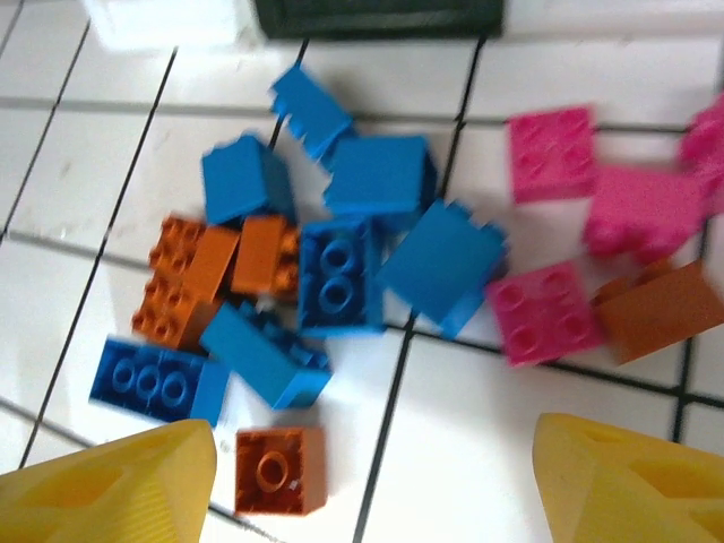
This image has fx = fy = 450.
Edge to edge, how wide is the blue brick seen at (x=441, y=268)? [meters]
Around 0.035 meters across.
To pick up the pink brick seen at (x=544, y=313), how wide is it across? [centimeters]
Best guess: 3.0 centimeters.
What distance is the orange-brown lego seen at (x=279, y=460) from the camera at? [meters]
Its depth is about 0.176 meters.
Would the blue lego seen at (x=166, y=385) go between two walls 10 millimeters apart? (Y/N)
N
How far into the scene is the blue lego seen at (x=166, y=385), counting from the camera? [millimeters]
Its depth is about 203 millimeters.
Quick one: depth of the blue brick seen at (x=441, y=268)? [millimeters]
161 millimeters from the camera.
